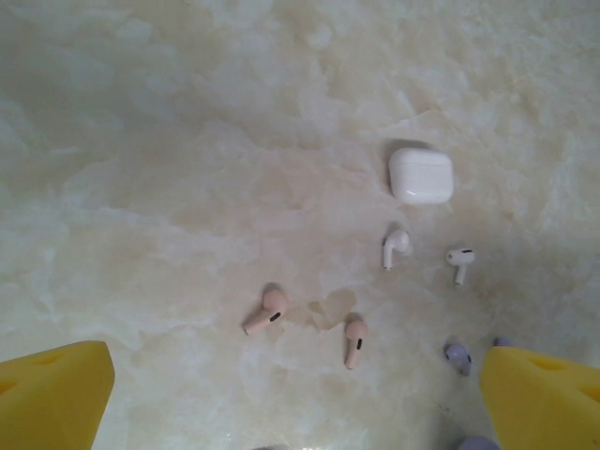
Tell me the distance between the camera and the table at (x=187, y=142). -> Somewhere near 22.7 cm.
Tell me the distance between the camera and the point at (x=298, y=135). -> Somewhere near 26.3 cm.
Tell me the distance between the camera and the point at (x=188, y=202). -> Somewhere near 22.3 cm.
